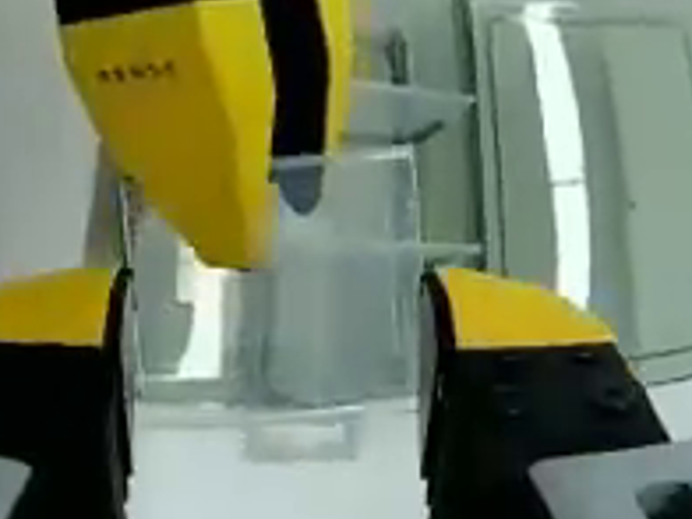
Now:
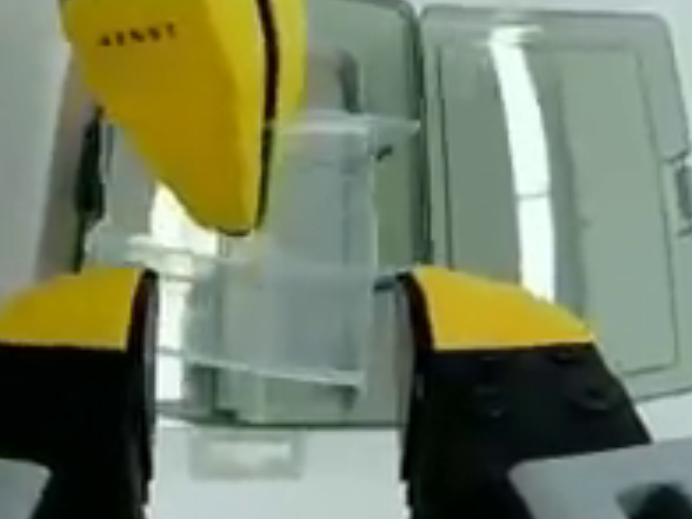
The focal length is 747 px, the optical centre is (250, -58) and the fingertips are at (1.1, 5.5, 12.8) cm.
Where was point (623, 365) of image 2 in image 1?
[669, 344]
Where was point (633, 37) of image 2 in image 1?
[679, 11]
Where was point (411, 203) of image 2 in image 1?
[466, 177]
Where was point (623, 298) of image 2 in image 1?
[669, 276]
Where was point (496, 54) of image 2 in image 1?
[532, 33]
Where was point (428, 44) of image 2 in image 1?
[478, 19]
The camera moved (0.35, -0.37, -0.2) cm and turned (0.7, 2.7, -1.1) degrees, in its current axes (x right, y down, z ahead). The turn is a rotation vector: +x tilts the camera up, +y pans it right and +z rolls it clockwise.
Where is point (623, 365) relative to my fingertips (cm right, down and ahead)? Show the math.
In image 1: (669, 344)
Lens distortion: too large to triangulate
Depth ≈ 22.1 cm
Right of the camera ≈ 13.9 cm
Down from the camera ≈ 15.9 cm
Offset = (right, down, depth) - fingertips = (13.9, 15.9, 22.1) - (1.1, 5.5, 12.8) = (12.8, 10.4, 9.3) cm
Between the fingers? no
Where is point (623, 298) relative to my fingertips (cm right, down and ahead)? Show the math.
In image 1: (669, 276)
Lens distortion: too large to triangulate
Depth ≈ 23.7 cm
Right of the camera ≈ 14.3 cm
Down from the camera ≈ 13.7 cm
Offset = (right, down, depth) - fingertips = (14.3, 13.7, 23.7) - (1.1, 5.5, 12.8) = (13.2, 8.2, 10.9) cm
Between the fingers? no
